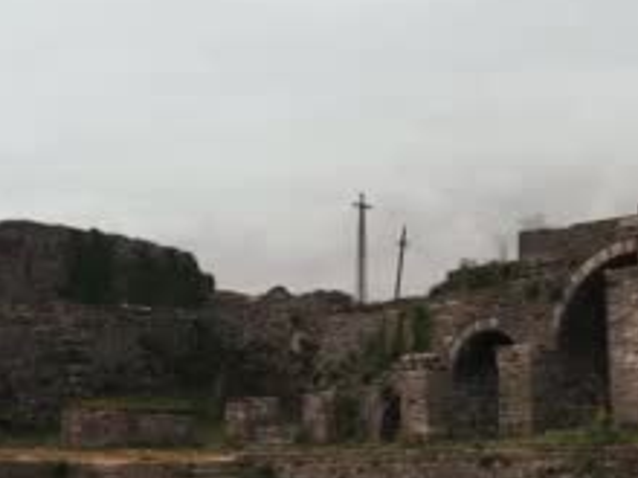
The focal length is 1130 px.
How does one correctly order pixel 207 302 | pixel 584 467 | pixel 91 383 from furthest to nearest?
pixel 207 302
pixel 91 383
pixel 584 467

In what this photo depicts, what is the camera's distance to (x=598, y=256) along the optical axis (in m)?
23.5

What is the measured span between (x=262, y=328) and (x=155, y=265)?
423cm

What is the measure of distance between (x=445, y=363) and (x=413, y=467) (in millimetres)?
9434

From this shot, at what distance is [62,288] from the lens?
105ft

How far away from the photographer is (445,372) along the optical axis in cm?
2477

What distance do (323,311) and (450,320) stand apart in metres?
6.26

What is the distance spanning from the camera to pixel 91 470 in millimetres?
17921

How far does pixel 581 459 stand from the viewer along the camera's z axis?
14.1 meters

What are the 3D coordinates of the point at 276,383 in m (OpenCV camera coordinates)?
(-1.15, 3.99, 30.94)

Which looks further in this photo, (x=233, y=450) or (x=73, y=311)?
(x=73, y=311)

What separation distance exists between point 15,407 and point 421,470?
13.5m

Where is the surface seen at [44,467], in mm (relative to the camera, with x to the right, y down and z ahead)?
(-4393, 3686, 18123)

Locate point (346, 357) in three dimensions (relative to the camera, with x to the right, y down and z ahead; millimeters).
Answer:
(736, 3161, 29863)

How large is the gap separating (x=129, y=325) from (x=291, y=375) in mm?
4640

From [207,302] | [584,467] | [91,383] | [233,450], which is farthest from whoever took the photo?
[207,302]

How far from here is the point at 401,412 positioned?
24820 millimetres

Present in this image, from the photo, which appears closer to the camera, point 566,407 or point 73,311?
point 566,407

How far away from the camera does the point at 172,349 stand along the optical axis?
100 ft

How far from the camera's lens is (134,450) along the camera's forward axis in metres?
22.1

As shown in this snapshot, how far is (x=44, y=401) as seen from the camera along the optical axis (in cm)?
2685

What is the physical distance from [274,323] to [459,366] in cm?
741
